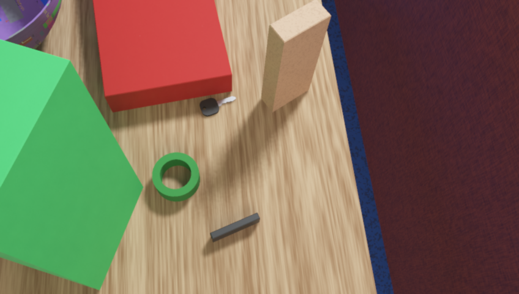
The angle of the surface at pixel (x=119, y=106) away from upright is 0 deg.
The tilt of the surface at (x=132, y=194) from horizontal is 90 deg.
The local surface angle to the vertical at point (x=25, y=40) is 17 deg.
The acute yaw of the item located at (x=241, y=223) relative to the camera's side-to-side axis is 24 deg.
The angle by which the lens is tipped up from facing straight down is 23 deg.
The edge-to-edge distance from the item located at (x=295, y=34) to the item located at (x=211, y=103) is 2.9 centimetres.
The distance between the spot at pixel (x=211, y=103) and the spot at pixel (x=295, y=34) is 15.5 centimetres.
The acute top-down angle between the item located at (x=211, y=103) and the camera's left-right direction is 23 deg.
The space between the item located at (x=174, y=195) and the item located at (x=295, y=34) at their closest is 10.6 centimetres.
